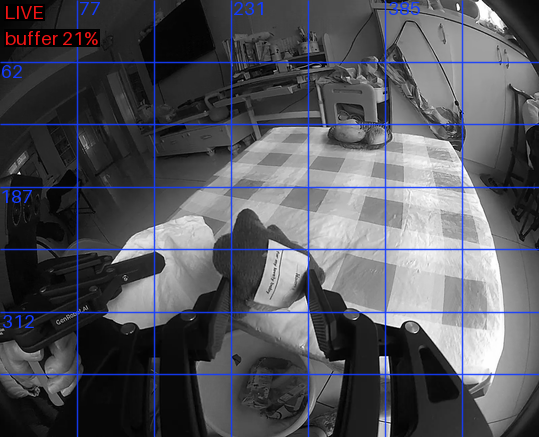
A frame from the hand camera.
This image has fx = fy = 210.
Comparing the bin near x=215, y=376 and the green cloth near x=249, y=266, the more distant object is the bin.
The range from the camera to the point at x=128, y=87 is 2.274 m.
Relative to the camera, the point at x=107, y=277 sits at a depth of 0.107 m.
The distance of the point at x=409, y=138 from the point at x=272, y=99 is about 1.378 m.
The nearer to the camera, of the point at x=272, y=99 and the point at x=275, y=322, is the point at x=275, y=322.
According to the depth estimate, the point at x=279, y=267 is 0.104 m from the camera.
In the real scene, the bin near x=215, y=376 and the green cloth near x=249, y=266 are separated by 0.373 m, point to point.
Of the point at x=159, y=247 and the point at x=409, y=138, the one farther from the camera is the point at x=409, y=138.
